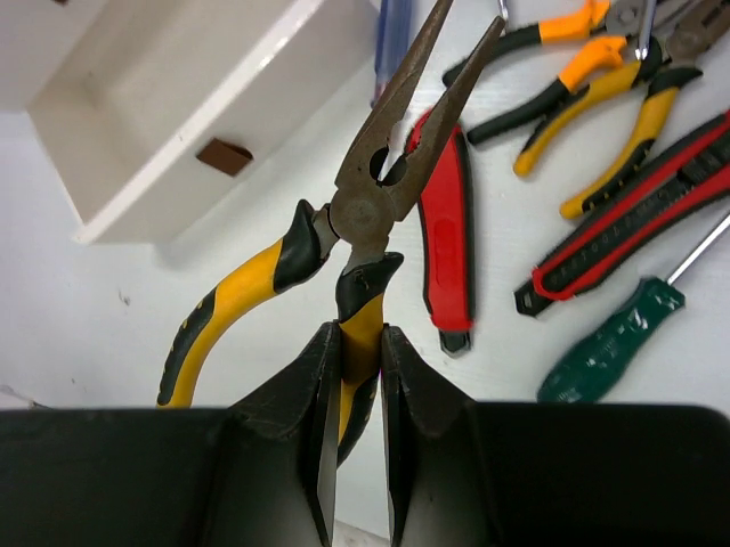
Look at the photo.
Of the two, the spot at (x=665, y=316) and the red cutter near (x=446, y=228), which one is farther back?
a) the spot at (x=665, y=316)
b) the red cutter near (x=446, y=228)
b) the red cutter near (x=446, y=228)
Of the two, the spot at (x=326, y=520) and the spot at (x=454, y=365), which one is farther back?
a) the spot at (x=454, y=365)
b) the spot at (x=326, y=520)
a) the spot at (x=454, y=365)
Of the two, the spot at (x=517, y=91) and the spot at (x=285, y=516), which one is farther back?
a) the spot at (x=285, y=516)
b) the spot at (x=517, y=91)
b) the spot at (x=517, y=91)
Of the two, the spot at (x=684, y=241) and the spot at (x=322, y=139), which one is farther back?
a) the spot at (x=322, y=139)
b) the spot at (x=684, y=241)
a) the spot at (x=322, y=139)
